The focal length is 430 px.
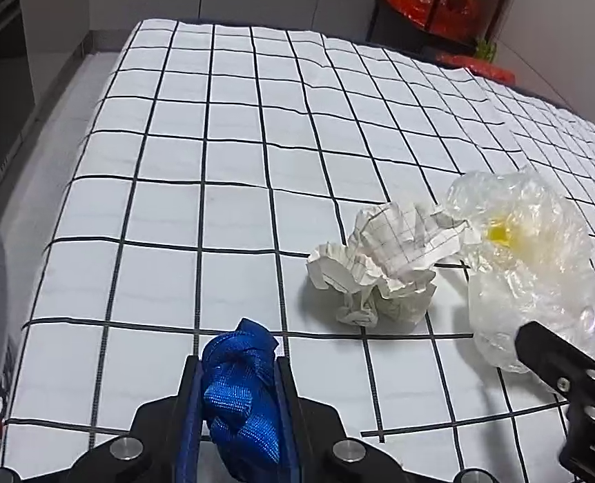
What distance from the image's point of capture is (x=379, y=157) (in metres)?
0.30

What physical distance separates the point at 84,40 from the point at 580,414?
4.572 feet

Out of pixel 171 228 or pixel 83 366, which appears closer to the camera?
pixel 83 366

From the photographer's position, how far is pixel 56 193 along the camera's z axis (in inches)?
29.78

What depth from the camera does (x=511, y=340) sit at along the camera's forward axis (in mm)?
180

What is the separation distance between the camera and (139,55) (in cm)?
32.9

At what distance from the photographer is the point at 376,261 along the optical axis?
0.18 m

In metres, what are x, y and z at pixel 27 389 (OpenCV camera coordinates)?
(-0.106, 0.059, 0.136)

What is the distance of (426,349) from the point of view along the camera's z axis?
19.9 cm

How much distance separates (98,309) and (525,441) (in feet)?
0.71

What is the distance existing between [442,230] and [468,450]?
10.1 centimetres

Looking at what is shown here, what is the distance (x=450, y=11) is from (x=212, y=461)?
1069mm

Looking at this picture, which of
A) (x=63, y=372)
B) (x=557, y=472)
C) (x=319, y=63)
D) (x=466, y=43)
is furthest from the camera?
(x=466, y=43)

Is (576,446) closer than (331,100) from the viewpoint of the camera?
Yes

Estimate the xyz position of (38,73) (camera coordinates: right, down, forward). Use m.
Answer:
(-0.575, -0.398, 0.782)

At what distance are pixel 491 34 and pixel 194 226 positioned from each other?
41.53 inches

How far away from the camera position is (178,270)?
0.636 ft

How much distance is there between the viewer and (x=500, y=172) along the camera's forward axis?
331 mm

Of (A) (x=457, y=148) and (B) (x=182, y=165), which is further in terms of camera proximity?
(A) (x=457, y=148)

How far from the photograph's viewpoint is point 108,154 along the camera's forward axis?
23.5cm

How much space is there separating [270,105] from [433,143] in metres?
0.14

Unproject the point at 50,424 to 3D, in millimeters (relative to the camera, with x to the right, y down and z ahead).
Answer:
(-93, 70, 130)

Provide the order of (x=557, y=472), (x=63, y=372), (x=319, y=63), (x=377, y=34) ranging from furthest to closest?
1. (x=377, y=34)
2. (x=319, y=63)
3. (x=557, y=472)
4. (x=63, y=372)
